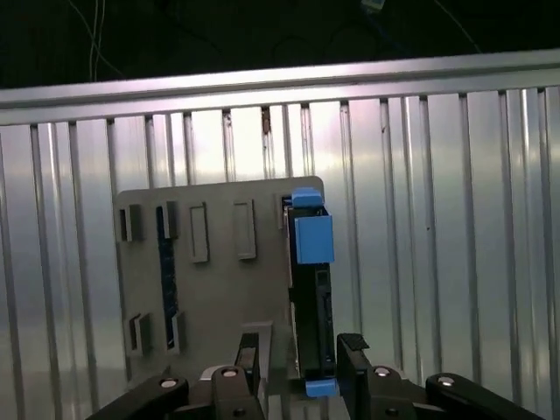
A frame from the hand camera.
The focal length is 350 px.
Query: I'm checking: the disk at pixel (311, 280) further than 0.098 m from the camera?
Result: Yes.
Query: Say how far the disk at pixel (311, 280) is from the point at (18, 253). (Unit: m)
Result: 0.333
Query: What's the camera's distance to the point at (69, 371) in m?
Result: 0.363
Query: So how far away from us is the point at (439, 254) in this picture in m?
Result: 0.353
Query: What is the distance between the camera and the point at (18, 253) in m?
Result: 0.361
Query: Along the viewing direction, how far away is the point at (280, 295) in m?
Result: 0.347
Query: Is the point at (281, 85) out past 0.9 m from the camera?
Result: No.
